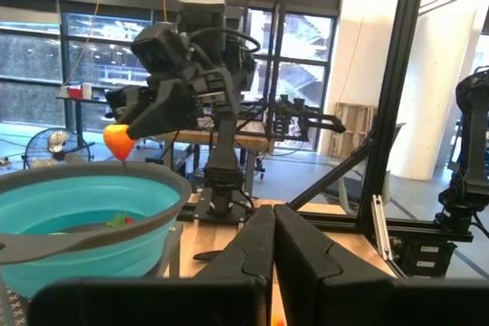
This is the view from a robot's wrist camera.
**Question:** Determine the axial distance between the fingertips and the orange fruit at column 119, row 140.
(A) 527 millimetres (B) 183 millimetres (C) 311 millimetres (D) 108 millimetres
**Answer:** (B) 183 millimetres

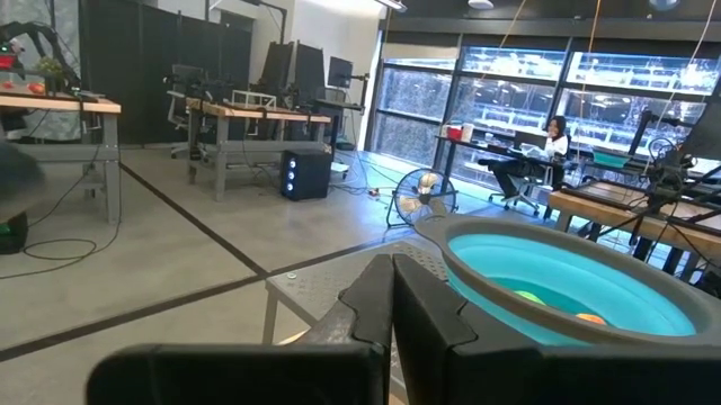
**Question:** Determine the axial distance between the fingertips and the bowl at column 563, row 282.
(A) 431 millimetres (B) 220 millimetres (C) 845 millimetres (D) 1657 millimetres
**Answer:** (B) 220 millimetres

